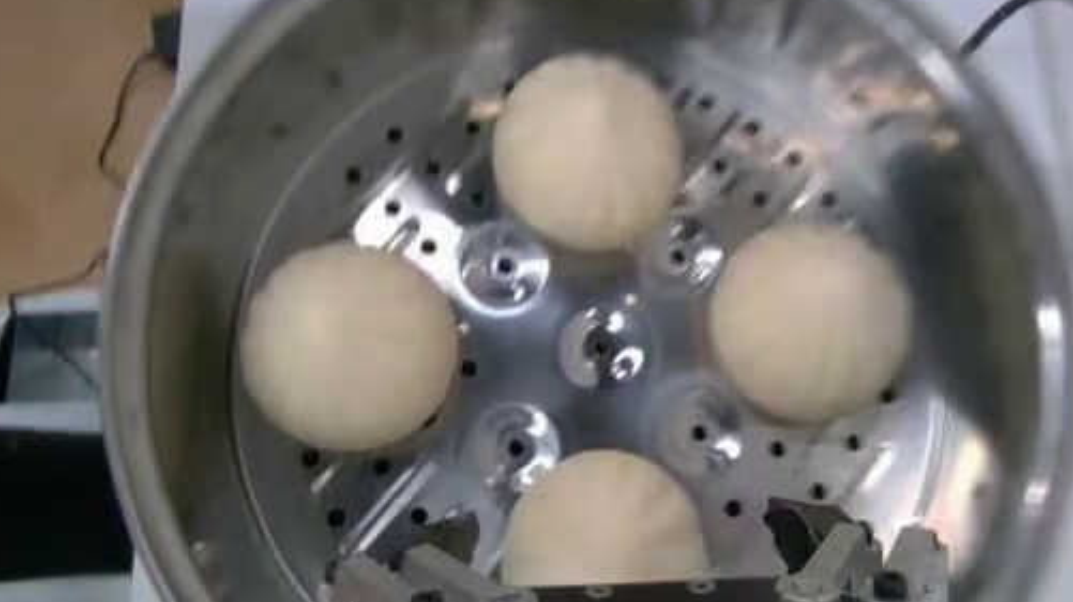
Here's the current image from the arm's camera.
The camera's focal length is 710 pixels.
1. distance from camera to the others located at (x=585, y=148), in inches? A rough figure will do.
10 in
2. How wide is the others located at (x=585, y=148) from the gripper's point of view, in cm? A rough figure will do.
7 cm
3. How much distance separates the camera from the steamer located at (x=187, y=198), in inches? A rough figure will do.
9 in
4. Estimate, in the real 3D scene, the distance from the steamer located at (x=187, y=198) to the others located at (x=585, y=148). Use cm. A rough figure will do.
13 cm
